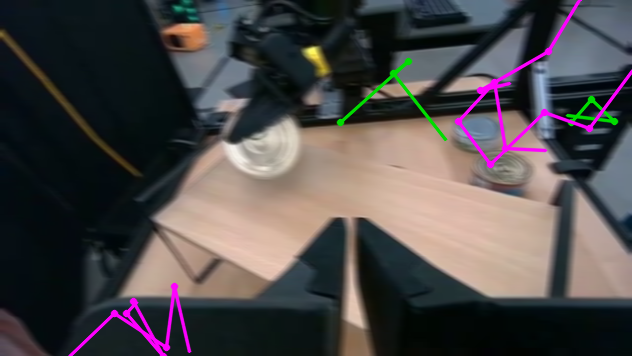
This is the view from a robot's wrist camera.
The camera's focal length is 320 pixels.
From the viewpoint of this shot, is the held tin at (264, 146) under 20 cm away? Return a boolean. false
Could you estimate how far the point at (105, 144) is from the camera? 143.6 cm
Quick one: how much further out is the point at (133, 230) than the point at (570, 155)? 22.6 cm
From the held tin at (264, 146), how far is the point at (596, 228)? 49.1 cm
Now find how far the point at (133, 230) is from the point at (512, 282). 102.9 cm
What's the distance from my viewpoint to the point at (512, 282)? 26.7 cm
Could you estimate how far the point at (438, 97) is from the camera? 75.2 cm
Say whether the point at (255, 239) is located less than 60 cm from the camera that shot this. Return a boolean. true
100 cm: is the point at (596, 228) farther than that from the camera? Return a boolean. false
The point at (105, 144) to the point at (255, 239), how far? 143.3 cm
